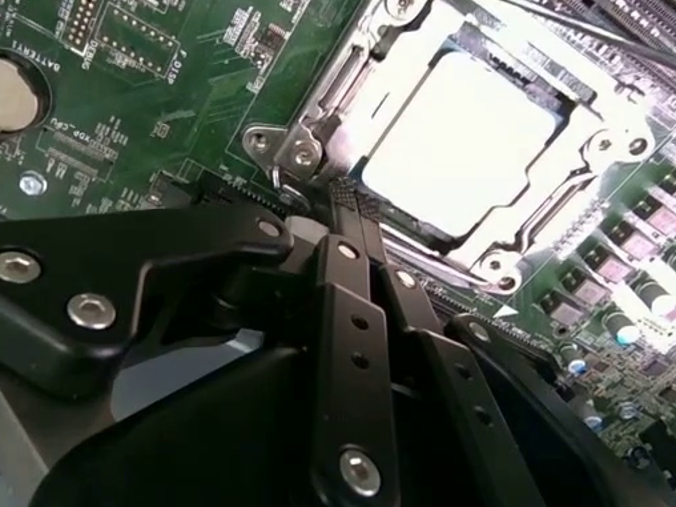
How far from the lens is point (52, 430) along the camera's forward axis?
0.207 feet

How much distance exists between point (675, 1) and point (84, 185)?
0.167 metres

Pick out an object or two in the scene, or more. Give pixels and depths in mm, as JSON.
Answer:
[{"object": "motherboard", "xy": [197, 51], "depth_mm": 136}]

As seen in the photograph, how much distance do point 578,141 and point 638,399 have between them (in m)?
0.120

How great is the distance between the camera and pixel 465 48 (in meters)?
0.135

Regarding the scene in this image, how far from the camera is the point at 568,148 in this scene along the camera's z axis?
5.89 inches

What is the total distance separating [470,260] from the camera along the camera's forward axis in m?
0.168

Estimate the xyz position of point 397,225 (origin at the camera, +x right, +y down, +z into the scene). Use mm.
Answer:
(18, -9, 163)

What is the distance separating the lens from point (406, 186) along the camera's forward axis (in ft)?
0.496

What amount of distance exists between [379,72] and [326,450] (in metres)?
0.101

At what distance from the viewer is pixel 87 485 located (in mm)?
54

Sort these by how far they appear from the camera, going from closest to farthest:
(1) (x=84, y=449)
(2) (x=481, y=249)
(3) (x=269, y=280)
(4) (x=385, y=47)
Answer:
(1) (x=84, y=449)
(3) (x=269, y=280)
(4) (x=385, y=47)
(2) (x=481, y=249)

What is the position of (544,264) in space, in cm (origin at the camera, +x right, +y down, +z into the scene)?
(6.7, 0.3, 17.7)

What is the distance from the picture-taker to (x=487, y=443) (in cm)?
7.8

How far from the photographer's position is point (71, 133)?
0.146 meters

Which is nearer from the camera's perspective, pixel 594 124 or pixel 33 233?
pixel 33 233

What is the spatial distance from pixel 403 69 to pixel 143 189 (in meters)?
0.083

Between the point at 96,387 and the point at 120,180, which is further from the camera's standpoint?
the point at 120,180
